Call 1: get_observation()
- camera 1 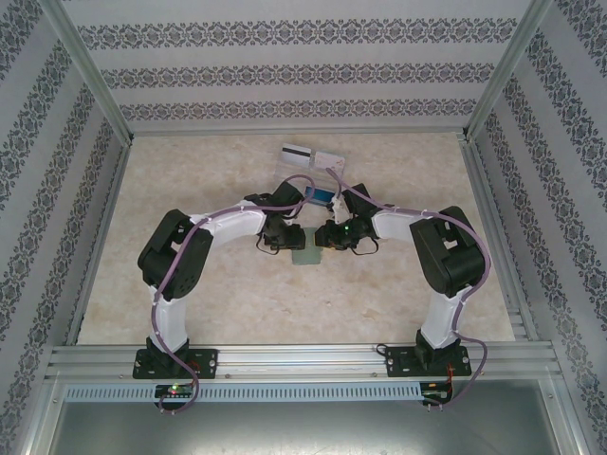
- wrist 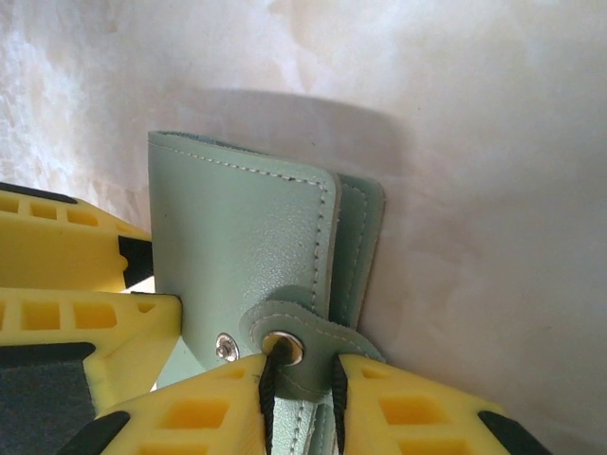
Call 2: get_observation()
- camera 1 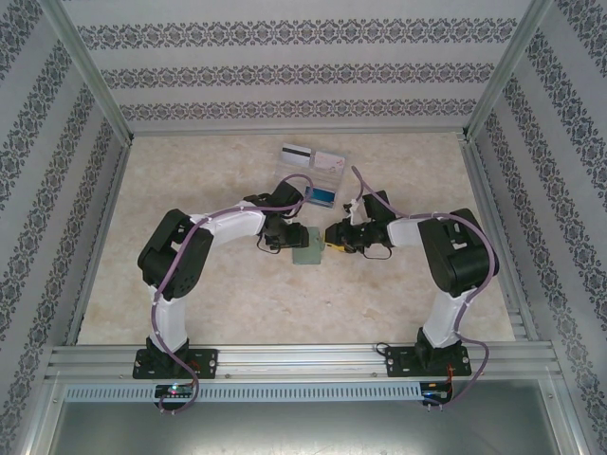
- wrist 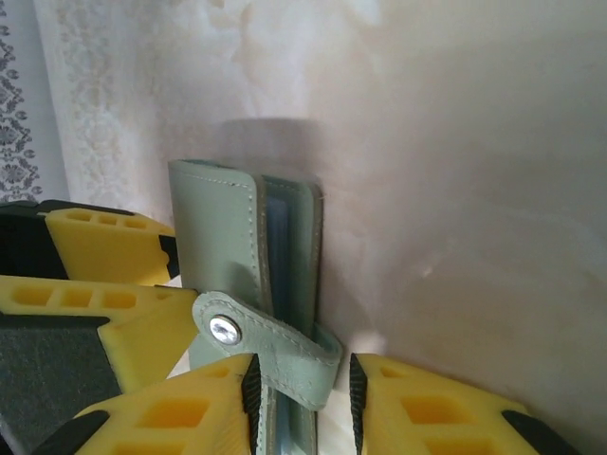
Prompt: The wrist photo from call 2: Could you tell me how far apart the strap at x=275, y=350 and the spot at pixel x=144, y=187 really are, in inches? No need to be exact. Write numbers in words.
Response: Seven inches.

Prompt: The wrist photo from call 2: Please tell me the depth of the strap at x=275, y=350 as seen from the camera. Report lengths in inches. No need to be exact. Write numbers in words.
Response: Four inches.

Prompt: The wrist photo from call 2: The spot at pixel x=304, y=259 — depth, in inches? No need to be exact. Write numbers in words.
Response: Four inches.

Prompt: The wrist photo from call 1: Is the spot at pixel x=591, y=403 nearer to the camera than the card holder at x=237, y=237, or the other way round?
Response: The spot at pixel x=591, y=403.

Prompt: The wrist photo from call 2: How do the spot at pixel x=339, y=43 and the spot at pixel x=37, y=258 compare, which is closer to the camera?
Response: The spot at pixel x=339, y=43.

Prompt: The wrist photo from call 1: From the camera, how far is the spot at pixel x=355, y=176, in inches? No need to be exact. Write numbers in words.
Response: Three inches.

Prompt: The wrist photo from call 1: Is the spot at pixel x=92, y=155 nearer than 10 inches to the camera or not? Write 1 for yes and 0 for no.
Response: 1

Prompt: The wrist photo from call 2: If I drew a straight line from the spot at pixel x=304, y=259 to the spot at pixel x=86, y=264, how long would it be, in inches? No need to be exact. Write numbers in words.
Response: Five inches.

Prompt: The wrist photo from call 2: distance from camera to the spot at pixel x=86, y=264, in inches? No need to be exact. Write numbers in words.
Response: Seven inches.

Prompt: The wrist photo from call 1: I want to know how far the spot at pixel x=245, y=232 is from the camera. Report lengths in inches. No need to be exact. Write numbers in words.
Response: Four inches.

